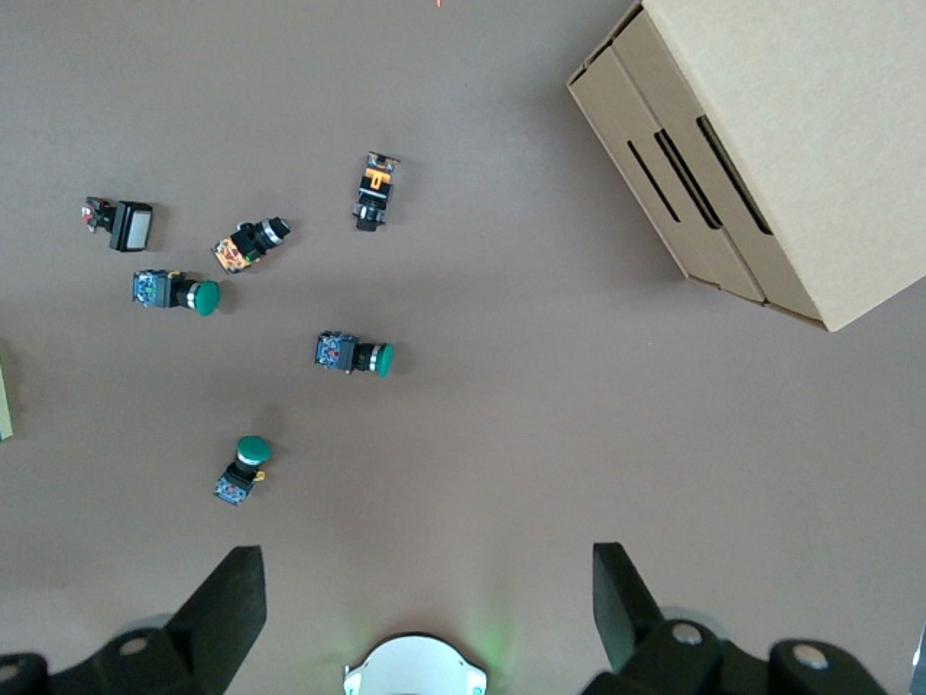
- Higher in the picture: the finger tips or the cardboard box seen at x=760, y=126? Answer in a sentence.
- In the picture, the cardboard box seen at x=760, y=126 appears higher than the finger tips.
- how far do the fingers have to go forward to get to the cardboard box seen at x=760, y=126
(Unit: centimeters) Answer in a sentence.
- Ignoring sideways offset, the cardboard box seen at x=760, y=126 is ahead of the fingertips along the tool axis by 18.6 cm.
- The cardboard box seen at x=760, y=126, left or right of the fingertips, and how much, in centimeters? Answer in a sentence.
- Seen from the wrist camera, the cardboard box seen at x=760, y=126 is offset from the fingertips by 18.7 cm right.
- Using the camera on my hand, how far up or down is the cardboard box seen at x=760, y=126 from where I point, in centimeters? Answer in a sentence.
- In the wrist view, the vertical jog that puts the tool tip in line with the cardboard box seen at x=760, y=126 is 17.2 cm up.
